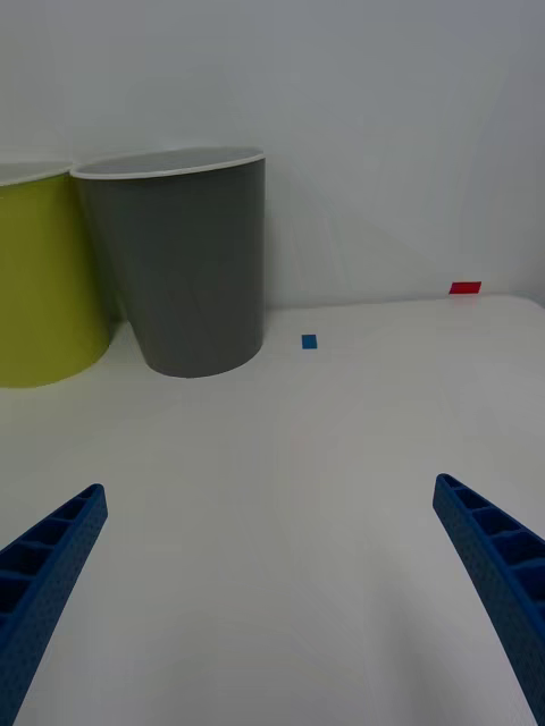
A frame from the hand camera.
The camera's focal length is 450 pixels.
How far is the gray bin at (183, 268) from the point at (461, 368)? Tell me briefly.
Answer: Estimated: 315 millimetres.
Work out how far the gray bin at (183, 268) is from the camera's viewpoint. Tell me briefly.
Answer: Approximately 459 millimetres.
Is the point at (277, 666) more than 500 millimetres from where the picture was taken? Reply YES or NO.
Answer: NO
Roughly how far is the point at (216, 387) from the point at (277, 666) in the actual scene? Tell me briefly.
Answer: Looks like 307 millimetres.
